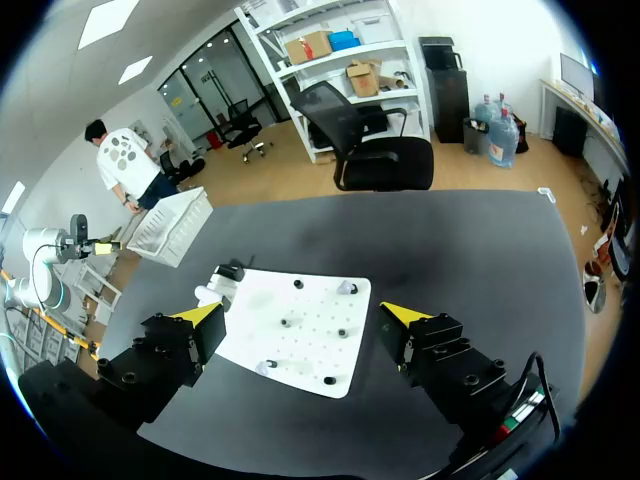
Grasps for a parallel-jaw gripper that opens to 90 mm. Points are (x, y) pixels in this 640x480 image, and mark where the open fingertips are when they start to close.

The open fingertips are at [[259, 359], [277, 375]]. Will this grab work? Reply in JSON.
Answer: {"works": true}

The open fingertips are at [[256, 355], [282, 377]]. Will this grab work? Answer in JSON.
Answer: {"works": true}

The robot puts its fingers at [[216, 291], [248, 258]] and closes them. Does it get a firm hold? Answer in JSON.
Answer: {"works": false, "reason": "blocked"}

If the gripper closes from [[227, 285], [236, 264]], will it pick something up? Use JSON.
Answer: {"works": true}

